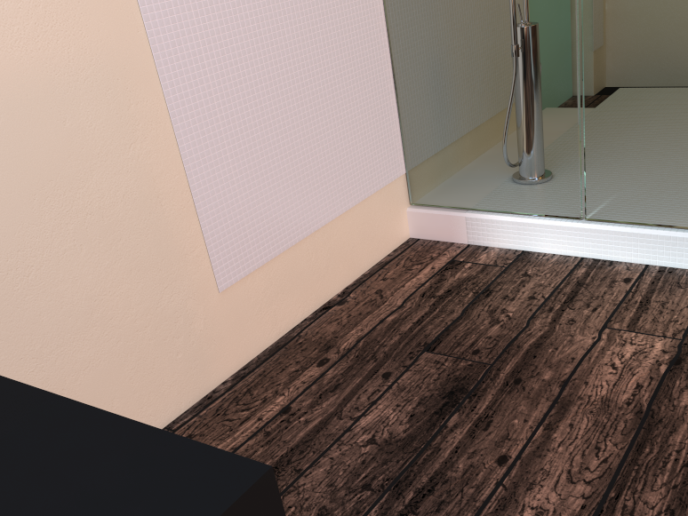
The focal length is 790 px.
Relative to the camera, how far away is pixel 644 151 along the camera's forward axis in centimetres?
244

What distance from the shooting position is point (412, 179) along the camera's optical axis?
9.76ft

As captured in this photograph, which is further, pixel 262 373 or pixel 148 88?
pixel 262 373

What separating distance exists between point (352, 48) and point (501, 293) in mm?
936

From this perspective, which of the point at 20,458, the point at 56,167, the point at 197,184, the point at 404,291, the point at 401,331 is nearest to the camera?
the point at 20,458

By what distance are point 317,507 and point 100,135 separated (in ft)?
3.21

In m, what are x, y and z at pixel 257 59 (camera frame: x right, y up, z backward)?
(-0.24, 0.56, -2.22)

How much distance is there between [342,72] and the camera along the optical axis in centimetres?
256

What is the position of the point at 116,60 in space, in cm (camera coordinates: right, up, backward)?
(-53, 45, -182)

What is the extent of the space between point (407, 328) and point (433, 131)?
79 centimetres

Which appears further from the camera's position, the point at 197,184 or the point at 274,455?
the point at 197,184

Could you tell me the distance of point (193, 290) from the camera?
2122mm

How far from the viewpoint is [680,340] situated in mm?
2148

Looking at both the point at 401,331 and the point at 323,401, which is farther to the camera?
the point at 401,331

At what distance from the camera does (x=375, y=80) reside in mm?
2727

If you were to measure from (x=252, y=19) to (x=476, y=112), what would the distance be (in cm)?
89

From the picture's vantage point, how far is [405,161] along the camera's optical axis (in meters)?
2.95

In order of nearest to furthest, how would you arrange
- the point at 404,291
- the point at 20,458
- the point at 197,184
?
the point at 20,458 → the point at 197,184 → the point at 404,291

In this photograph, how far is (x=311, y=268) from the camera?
2560mm

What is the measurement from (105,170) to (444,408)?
1.02 meters

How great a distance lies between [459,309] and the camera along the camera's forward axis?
248cm

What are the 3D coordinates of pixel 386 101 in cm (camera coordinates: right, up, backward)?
(15, 55, -280)

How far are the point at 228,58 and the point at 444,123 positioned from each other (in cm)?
95
